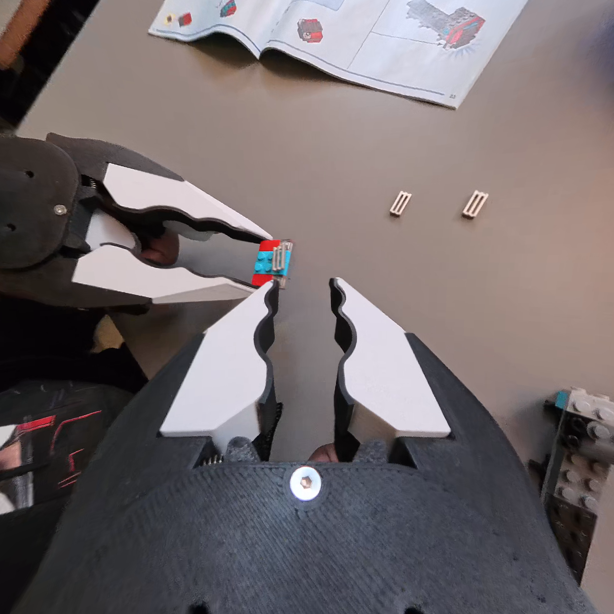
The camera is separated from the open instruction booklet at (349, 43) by 21.0 centimeters.
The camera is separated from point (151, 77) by 29.8 centimeters.
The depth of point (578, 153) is 15.0 centimeters.
